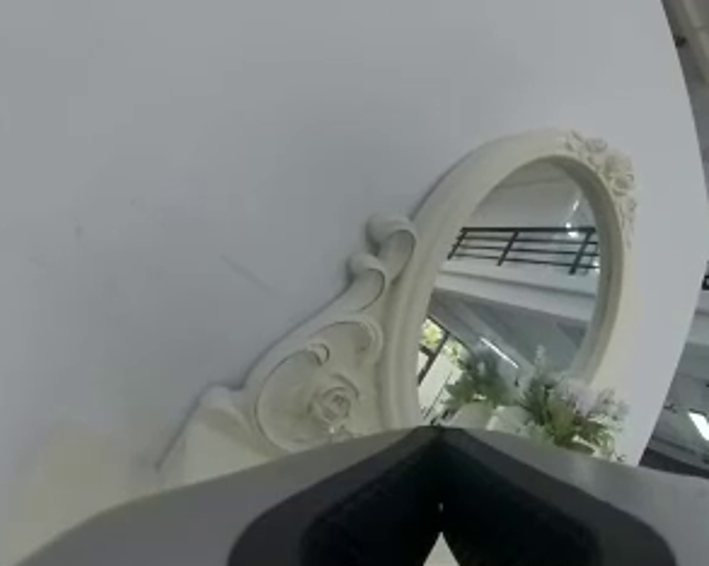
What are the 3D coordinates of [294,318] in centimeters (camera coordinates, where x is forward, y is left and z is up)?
(45.9, 7.5, -4.3)

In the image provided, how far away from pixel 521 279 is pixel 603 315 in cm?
25.5

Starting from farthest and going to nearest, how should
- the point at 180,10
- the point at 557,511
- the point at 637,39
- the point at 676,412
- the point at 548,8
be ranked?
1. the point at 676,412
2. the point at 637,39
3. the point at 548,8
4. the point at 180,10
5. the point at 557,511

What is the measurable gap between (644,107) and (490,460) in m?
1.066

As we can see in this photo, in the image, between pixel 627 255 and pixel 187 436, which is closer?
pixel 187 436

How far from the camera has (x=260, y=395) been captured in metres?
0.409

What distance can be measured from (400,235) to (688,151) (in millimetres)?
1136

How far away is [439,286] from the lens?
0.548 metres

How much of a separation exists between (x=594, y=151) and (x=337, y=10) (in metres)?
0.500

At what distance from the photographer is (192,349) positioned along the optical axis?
422mm

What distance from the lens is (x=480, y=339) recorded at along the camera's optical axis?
0.595 metres

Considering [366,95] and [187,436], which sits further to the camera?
[366,95]

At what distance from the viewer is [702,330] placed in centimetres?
216.2

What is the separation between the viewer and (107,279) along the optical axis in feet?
1.255

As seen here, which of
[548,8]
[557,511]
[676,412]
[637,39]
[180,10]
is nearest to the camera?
[557,511]

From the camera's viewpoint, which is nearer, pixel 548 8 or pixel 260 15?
pixel 260 15

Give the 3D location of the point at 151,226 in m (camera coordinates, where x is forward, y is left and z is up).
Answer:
(0.392, 0.225, 0.059)

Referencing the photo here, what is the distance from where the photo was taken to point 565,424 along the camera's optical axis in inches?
18.71

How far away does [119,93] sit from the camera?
359 millimetres

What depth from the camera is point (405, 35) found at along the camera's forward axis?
0.458 m

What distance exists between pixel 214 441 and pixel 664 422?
5.981 meters

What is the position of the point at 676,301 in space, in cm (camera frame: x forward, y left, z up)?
(84.4, -96.1, -7.5)

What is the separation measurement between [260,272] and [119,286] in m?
0.157
